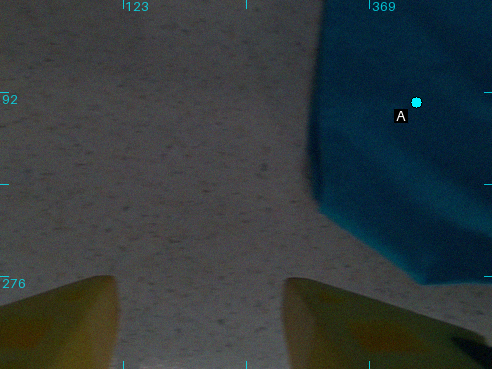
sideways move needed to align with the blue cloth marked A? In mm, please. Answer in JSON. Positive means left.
{"left_mm": -143}

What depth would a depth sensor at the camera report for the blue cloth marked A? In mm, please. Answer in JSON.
{"answer_mm": 247}

